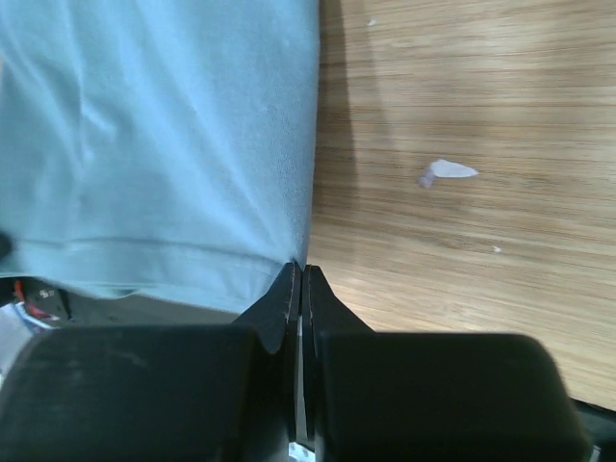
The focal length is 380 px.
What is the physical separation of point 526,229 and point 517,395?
0.124 meters

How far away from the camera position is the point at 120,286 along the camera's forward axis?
209mm

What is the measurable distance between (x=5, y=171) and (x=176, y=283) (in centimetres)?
13.8

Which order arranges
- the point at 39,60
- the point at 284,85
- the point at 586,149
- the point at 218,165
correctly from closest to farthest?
the point at 586,149
the point at 284,85
the point at 218,165
the point at 39,60

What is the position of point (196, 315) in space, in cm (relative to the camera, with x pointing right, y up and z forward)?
(-7.7, -5.8, 25.8)

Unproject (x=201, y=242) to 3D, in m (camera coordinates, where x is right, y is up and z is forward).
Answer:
(-0.056, -0.006, 0.196)

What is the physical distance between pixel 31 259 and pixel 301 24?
0.706 ft

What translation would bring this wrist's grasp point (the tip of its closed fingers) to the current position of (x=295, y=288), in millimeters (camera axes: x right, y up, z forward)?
(-1, 0, -33)

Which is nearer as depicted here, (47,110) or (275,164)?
(275,164)

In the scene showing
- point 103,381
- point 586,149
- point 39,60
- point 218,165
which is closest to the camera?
point 103,381

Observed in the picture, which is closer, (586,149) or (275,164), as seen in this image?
(586,149)

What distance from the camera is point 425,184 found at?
0.149m

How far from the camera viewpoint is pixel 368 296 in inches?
7.34

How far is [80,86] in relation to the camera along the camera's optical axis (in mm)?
205

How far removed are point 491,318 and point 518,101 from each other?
3.44 inches

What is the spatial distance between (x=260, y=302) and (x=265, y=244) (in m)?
0.076

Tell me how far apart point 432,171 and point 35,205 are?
0.768 ft

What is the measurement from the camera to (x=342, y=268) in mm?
187

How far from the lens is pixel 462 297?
0.529 ft

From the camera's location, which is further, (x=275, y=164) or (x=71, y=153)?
(x=71, y=153)

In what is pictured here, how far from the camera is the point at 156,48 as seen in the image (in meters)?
0.175

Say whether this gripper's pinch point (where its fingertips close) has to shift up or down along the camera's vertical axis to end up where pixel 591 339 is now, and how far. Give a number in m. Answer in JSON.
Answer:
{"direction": "down", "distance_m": 0.023}

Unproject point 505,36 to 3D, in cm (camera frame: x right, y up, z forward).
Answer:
(6.2, 6.1, 11.7)

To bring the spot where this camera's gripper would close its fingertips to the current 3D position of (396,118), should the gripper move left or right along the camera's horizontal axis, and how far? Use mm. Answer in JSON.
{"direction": "right", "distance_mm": 36}

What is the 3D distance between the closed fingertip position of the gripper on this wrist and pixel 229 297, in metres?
0.059

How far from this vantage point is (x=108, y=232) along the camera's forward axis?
0.212 m

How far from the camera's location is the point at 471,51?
0.404 ft
